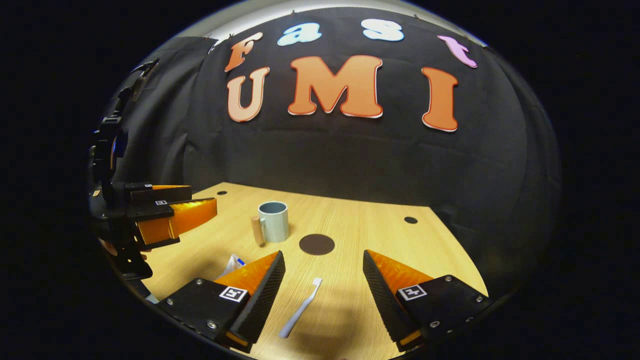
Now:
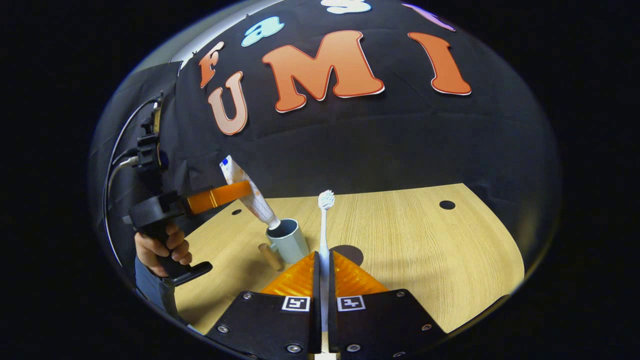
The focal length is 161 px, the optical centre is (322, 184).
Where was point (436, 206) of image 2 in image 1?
[401, 219]
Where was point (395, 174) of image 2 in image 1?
[371, 186]
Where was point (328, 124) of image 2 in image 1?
[328, 134]
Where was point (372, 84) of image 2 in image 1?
[373, 109]
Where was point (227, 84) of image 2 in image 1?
[251, 75]
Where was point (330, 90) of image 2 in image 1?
[338, 106]
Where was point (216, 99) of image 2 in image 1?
[235, 85]
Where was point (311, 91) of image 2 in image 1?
[322, 103]
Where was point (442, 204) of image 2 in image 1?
[406, 218]
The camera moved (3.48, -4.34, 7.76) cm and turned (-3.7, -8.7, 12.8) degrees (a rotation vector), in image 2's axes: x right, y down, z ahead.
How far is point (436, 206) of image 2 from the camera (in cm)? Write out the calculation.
Match in image 1: (401, 219)
Lens distortion: too large to triangulate
Estimated depth ≈ 39.1 cm
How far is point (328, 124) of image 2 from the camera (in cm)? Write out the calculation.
Match in image 1: (328, 134)
Lens distortion: too large to triangulate
Estimated depth ≈ 47.8 cm
